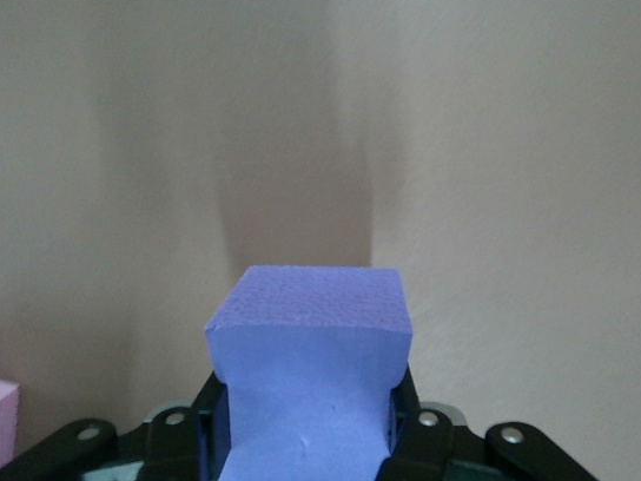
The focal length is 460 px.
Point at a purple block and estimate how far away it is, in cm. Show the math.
Position in the image: (308, 342)
Endpoints: (225, 383), (397, 383)
Apparent span = 397 - 225 = 172 px
Physical span ≈ 5.1 cm
Distance = focal length * physical span / apparent span = 460 * 5.1 / 172 = 13.6 cm
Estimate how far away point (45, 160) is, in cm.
22.2
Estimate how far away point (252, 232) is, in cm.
22.7
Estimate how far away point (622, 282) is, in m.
0.229
